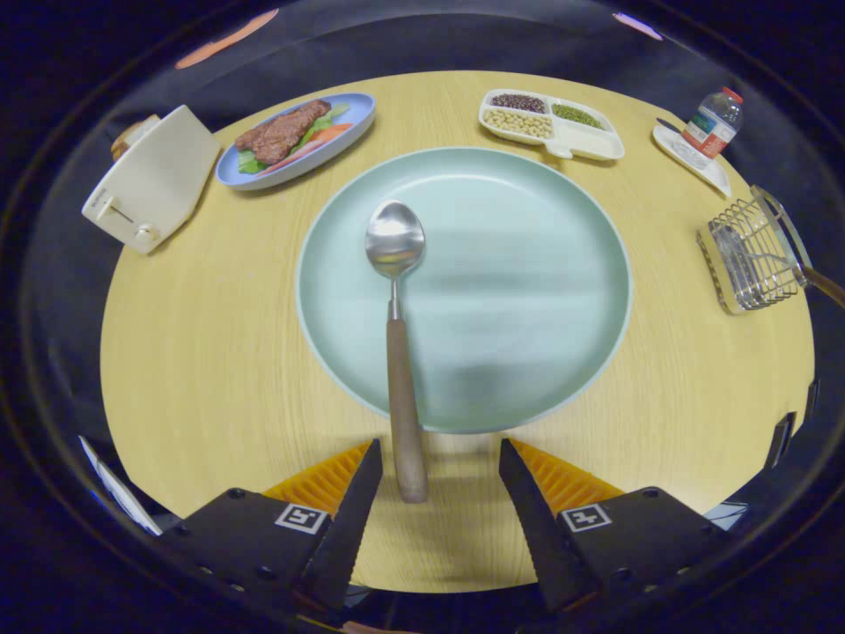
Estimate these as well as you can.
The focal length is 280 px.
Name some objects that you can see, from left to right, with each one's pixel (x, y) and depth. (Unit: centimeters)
1. spoon with wooden handle: [394, 236]; 17.9 cm
2. light green round plate: [518, 297]; 17.4 cm
3. white divided plate: [569, 139]; 21.0 cm

